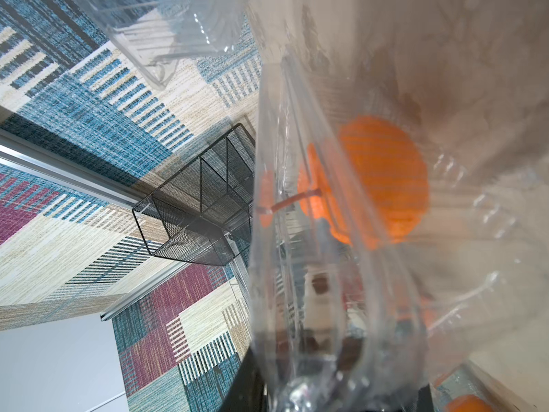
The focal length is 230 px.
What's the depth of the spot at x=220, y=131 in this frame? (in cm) It's about 53.3 centimeters away.
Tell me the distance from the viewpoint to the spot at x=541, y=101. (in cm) I'd estimate 6.9 centimeters.
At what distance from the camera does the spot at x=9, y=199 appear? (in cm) It's roughly 40.6 centimeters from the lens.
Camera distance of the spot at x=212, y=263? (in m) 0.685 meters from the camera.
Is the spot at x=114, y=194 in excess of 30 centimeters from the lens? yes
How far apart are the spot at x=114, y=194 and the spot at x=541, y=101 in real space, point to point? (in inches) About 22.3 inches.
